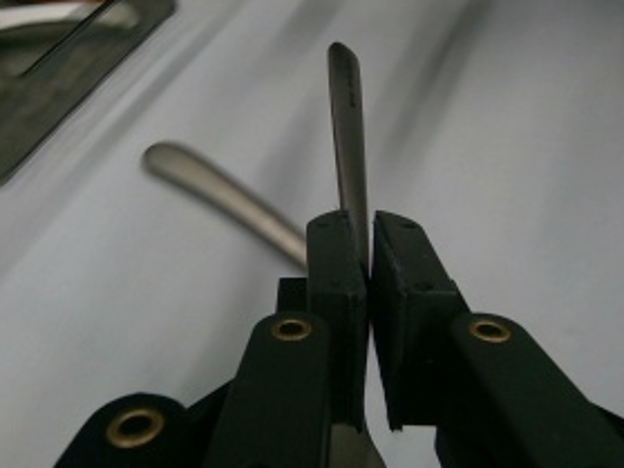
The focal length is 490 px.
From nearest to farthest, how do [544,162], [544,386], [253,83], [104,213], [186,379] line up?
[544,386] → [186,379] → [104,213] → [544,162] → [253,83]

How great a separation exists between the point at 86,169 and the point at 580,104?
0.236 metres

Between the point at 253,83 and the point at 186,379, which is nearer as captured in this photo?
the point at 186,379

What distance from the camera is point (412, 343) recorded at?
0.240 ft

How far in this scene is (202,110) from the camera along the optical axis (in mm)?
228

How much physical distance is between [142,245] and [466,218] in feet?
0.428

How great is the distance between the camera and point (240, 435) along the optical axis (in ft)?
0.170

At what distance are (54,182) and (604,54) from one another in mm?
286

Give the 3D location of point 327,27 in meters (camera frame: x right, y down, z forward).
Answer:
(0.009, -0.114, 0.265)

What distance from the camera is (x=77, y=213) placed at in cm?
19.4

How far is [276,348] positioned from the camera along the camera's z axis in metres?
0.065

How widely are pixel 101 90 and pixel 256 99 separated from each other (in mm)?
75

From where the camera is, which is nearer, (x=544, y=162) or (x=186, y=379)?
(x=186, y=379)

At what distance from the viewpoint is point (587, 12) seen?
282 millimetres

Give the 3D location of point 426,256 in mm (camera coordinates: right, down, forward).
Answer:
(19, 4, 82)

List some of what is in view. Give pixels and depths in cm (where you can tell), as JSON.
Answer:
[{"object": "utensil", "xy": [352, 122]}, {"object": "knife handle", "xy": [215, 191], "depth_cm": 19.6}]

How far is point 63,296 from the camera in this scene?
0.576ft

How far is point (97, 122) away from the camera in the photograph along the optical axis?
0.221 meters
